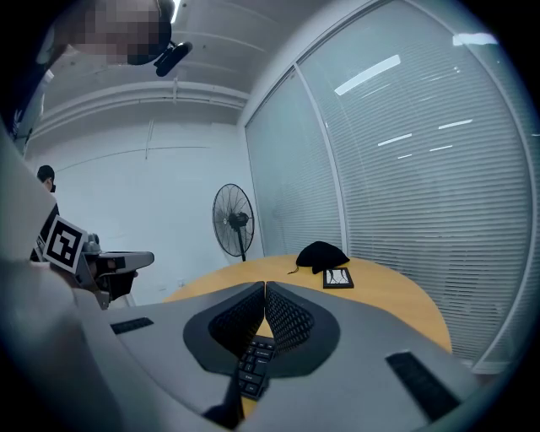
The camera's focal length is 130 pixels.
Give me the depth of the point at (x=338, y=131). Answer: Depth: 0.641 m.
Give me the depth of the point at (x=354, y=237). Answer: Depth: 0.680 m.
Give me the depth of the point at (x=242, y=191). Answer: Depth: 1.259 m.
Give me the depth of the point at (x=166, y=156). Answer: Depth: 1.241 m.
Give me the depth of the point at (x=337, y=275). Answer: Depth: 0.449 m.
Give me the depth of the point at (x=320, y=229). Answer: Depth: 0.887 m.
